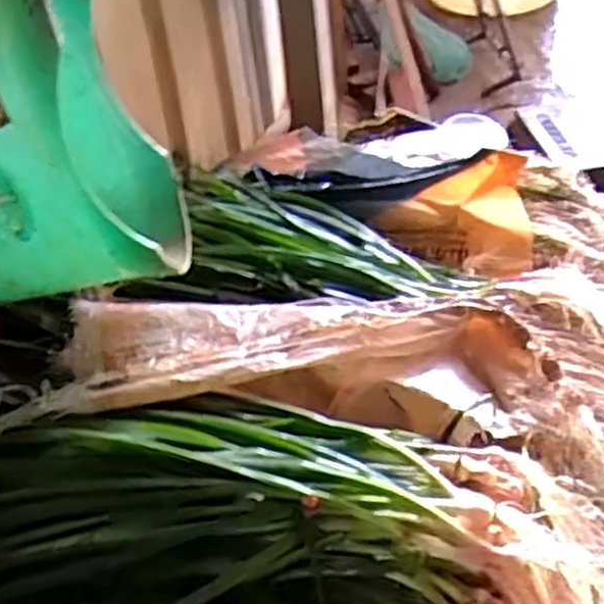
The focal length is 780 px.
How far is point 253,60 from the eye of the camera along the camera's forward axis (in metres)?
1.588

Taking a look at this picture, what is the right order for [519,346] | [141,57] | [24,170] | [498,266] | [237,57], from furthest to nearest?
1. [237,57]
2. [141,57]
3. [498,266]
4. [519,346]
5. [24,170]

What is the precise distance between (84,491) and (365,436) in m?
0.217

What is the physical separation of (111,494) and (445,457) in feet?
0.834

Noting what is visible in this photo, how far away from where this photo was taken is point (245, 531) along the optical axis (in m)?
0.541

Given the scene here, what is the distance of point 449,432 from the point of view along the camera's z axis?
0.641 meters

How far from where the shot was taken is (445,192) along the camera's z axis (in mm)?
1049

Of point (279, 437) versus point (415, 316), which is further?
point (415, 316)

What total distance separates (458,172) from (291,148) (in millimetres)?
308

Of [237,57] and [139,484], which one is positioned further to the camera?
[237,57]

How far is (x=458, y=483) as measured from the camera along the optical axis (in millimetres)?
602

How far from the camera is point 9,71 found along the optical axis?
0.557 metres

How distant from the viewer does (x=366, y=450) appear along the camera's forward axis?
61.2cm

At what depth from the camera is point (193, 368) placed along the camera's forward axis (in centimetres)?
67.6

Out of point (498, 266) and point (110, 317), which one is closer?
point (110, 317)

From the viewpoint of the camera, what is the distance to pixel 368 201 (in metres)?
1.076

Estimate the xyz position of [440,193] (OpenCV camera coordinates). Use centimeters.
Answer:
(18.6, -14.7, 105.2)

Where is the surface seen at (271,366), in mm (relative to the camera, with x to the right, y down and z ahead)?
(-26, 56, 671)

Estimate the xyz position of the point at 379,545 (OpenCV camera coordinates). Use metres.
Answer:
(0.053, 0.168, 0.545)

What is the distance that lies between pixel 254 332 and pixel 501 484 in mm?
264

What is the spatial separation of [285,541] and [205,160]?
1.015 meters

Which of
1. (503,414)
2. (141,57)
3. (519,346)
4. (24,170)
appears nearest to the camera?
(24,170)

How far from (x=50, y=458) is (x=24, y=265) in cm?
16.7
